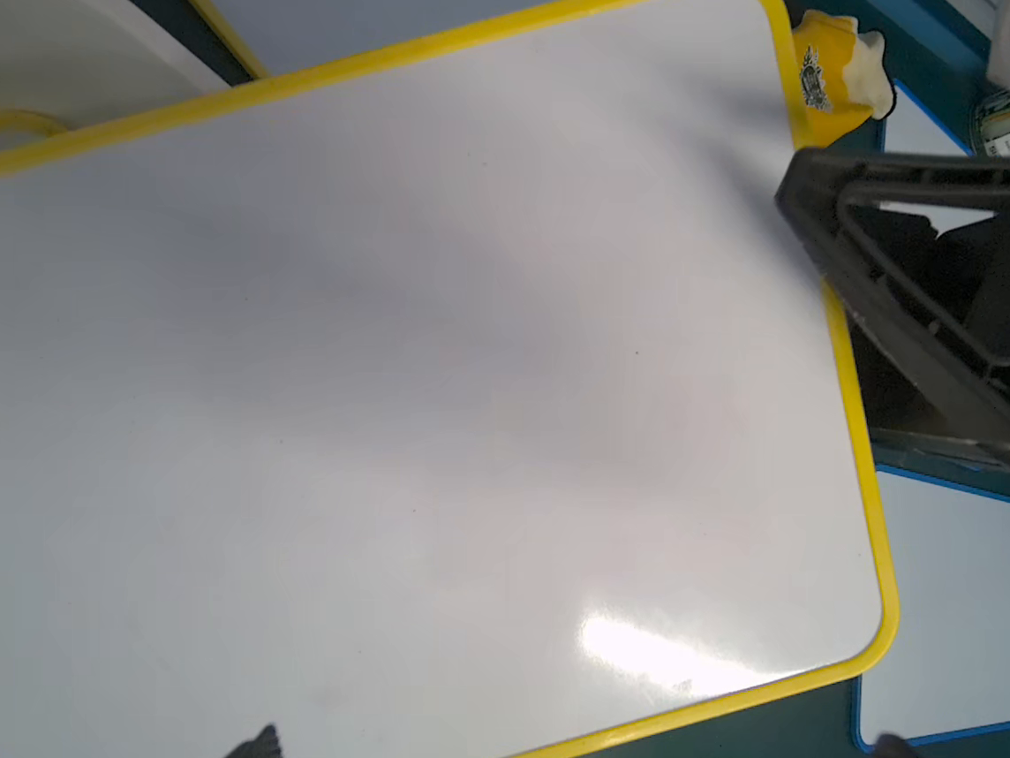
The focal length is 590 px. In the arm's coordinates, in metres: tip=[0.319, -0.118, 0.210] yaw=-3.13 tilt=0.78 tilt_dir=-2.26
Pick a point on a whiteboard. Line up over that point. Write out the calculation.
Whiteboard: at (347, 387)
Going straight down, the gripper lands at: (391, 606)
Error right in the picture ≈ -0.015 m
Error up in the picture ≈ 0.061 m
Picture right, in the arm's axes = (cos(yaw), sin(yaw)) = (cos(-3.13), sin(-3.13)) = (-1.000, -0.012)
Picture up, in the arm's axes = (-sin(yaw), cos(yaw)) = (0.012, -1.000)
Move = error right × picture right + error up × picture up = -0.015 × (-1.000, -0.012) + 0.061 × (0.012, -1.000) = (0.016, -0.061) m
New position = tip + move = (0.319, -0.118) + (0.016, -0.061) = (0.335, -0.179) m
Distance to move = √(0.016² + (-0.061)²) = 0.063 m
Lined up to begin with (within 0.02 m)? 0.063 ≥ 0.02, so no
